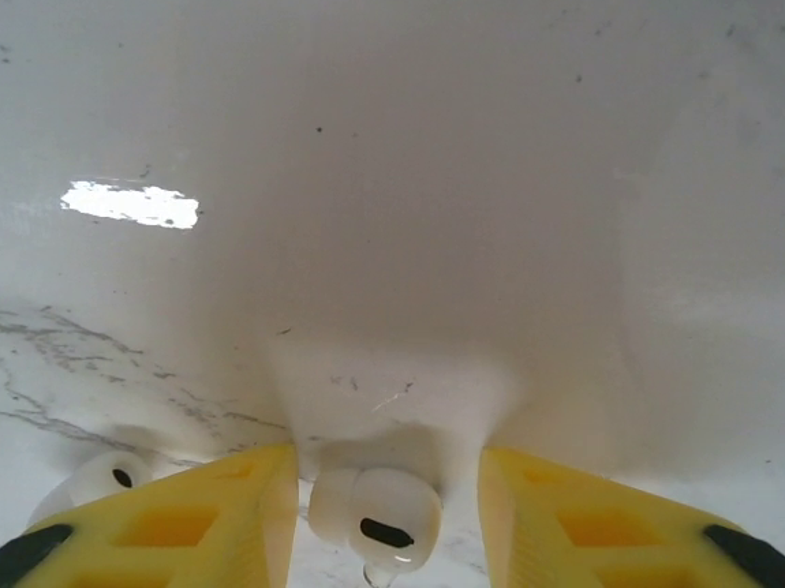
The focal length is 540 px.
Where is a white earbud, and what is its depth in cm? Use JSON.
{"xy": [376, 517], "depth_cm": 8.1}
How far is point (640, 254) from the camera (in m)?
0.067
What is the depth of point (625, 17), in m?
0.052
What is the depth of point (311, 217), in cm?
6.6
